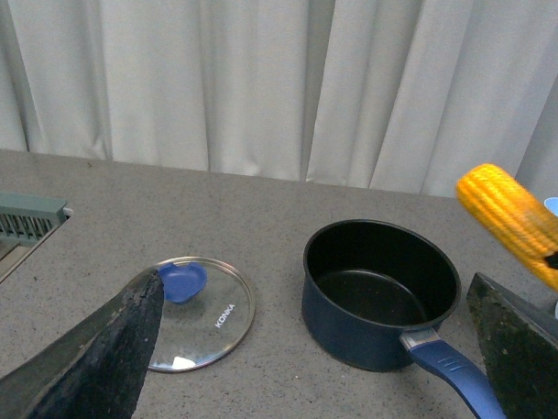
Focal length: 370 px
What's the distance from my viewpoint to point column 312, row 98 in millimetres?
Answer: Around 649 mm
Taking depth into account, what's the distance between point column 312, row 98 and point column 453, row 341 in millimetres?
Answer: Around 441 mm
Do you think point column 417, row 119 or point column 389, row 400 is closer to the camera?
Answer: Point column 389, row 400
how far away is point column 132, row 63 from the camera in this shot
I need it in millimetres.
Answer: Around 640 mm
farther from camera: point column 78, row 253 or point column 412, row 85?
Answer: Point column 412, row 85
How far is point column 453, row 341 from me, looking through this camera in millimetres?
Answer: Around 425 mm
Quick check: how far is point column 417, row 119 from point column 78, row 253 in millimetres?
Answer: Around 574 mm
